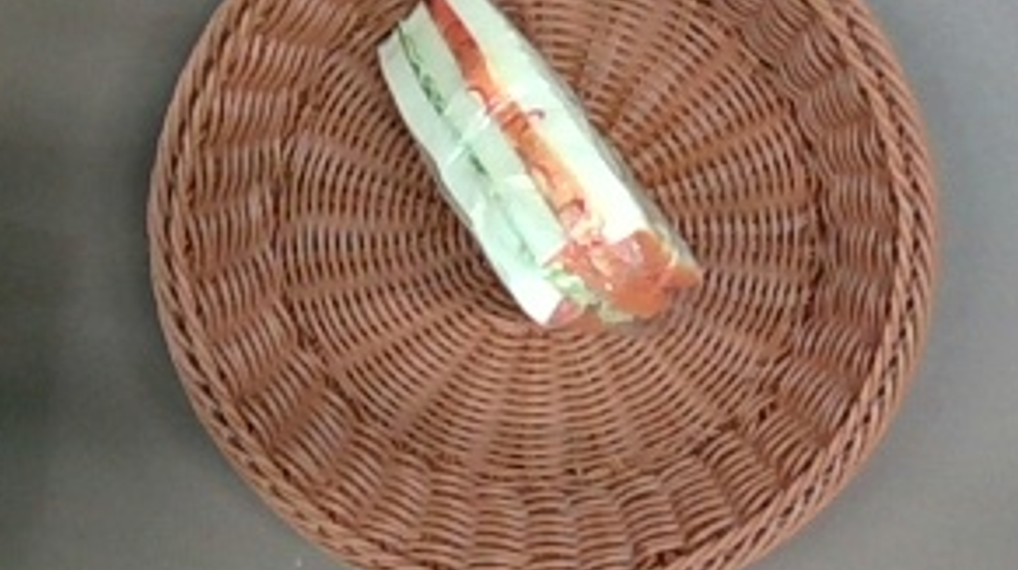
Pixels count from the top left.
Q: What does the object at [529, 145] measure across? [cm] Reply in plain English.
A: 5.4 cm wide.
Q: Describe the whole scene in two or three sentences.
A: A round, brown woven basket sits on a plain grey surface, seen from above. Inside it, near the top of the photo, is a long packaged item with white, red-orange and green colouring.
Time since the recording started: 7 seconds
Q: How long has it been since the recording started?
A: 7 seconds
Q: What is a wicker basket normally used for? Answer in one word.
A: Storage
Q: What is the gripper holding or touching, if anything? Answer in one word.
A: Nothing
